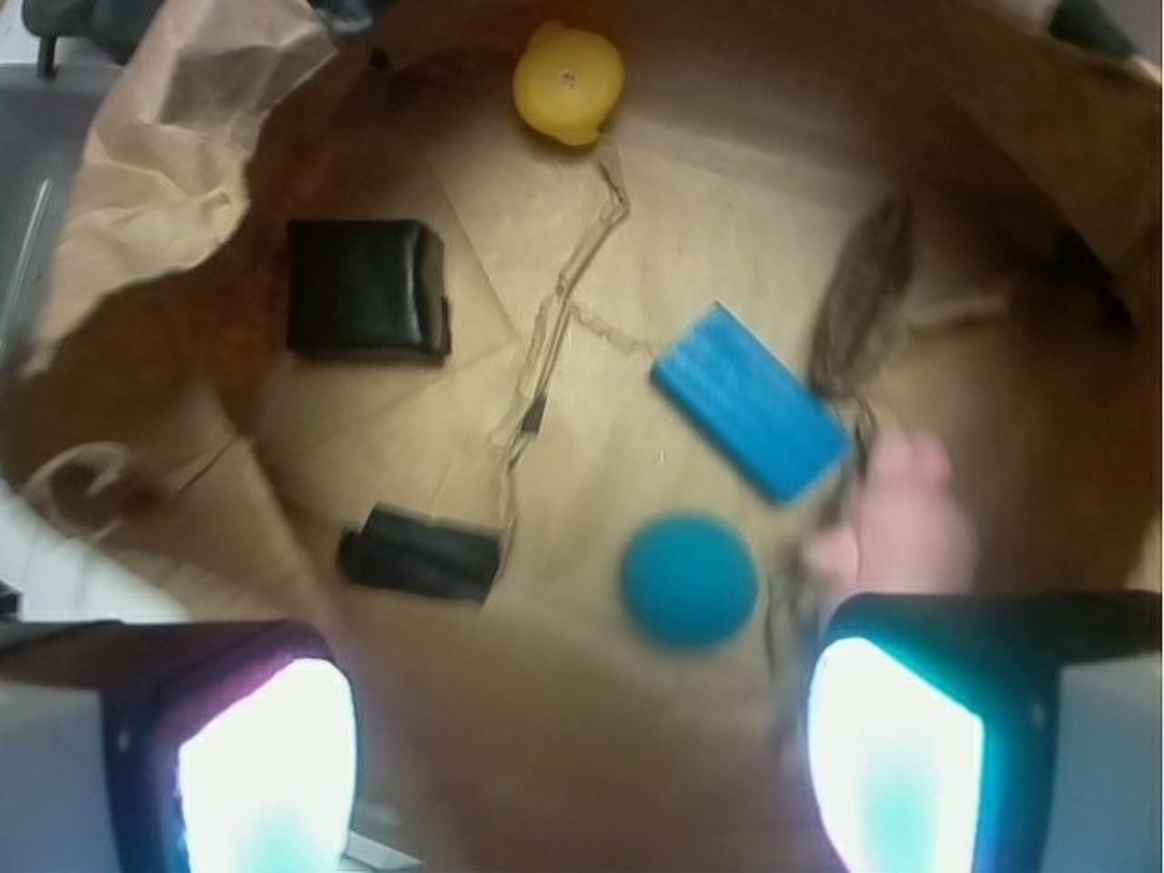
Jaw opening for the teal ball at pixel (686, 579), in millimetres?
43 mm
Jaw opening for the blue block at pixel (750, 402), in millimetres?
32 mm
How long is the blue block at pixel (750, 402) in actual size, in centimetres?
6.2 cm
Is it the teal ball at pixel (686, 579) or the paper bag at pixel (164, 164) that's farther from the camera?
The teal ball
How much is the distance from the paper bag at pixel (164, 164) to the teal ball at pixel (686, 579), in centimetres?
16.8 cm
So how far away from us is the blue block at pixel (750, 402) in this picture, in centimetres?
18.8 cm
